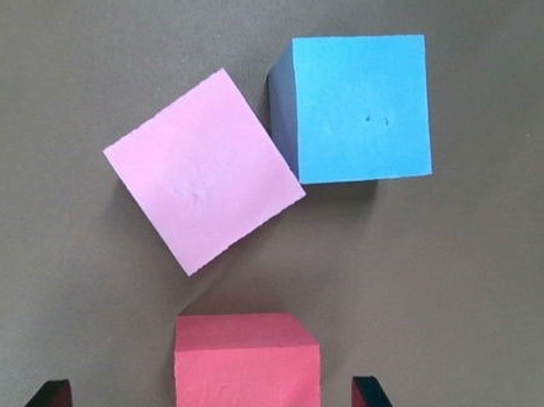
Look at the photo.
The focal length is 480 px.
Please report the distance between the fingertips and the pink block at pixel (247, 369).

about 40 mm

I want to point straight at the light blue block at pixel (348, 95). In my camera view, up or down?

up

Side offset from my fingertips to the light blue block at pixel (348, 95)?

55 mm right

